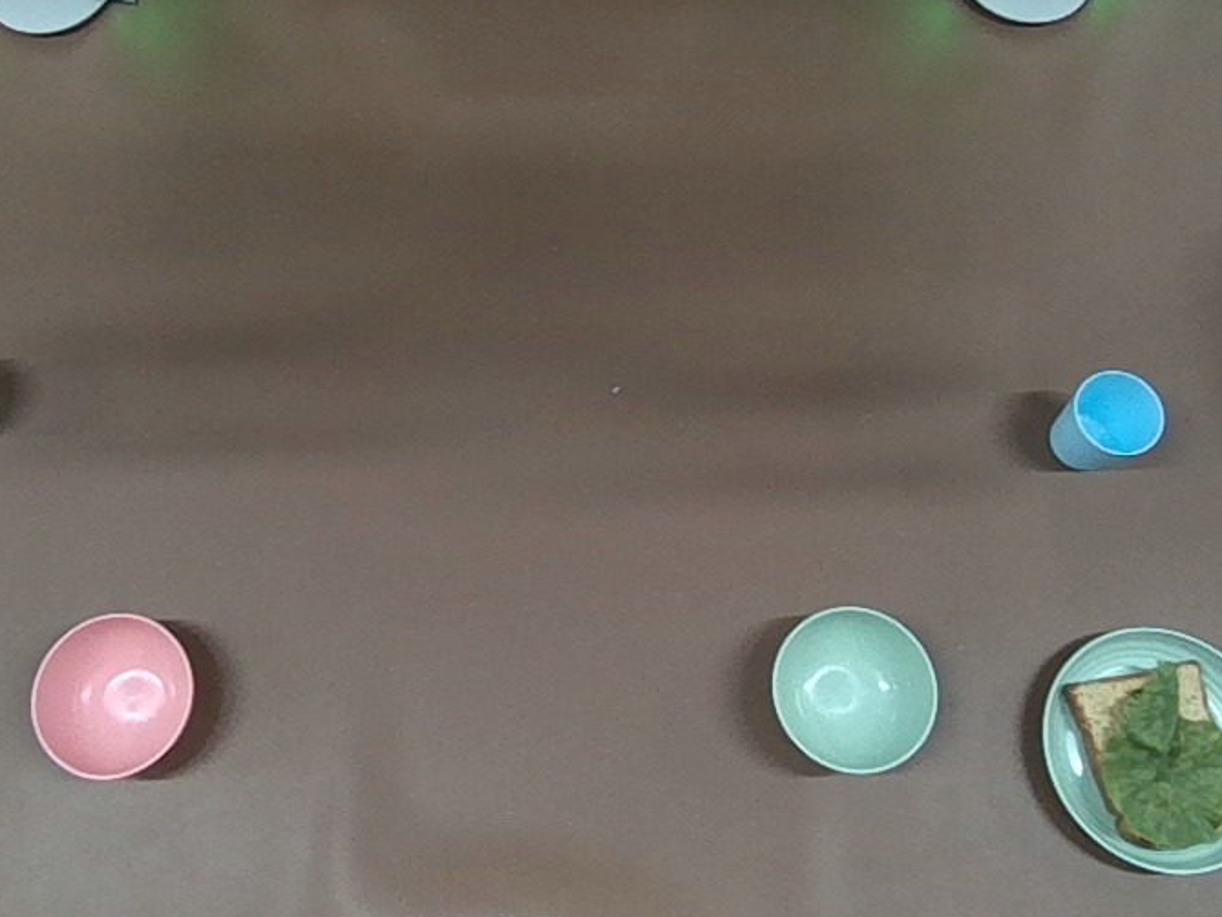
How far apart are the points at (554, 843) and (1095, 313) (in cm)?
69.9
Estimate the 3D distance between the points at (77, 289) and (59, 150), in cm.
15.9
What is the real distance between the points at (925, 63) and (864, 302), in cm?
28.3
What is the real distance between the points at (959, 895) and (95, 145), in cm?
106.5
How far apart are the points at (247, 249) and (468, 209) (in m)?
0.222
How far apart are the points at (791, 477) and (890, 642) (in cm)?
17.0
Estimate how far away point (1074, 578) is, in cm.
105.7
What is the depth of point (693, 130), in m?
1.220
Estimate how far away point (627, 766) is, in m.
1.010
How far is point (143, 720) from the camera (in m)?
1.030
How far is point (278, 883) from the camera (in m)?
0.988
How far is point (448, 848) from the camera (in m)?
0.986
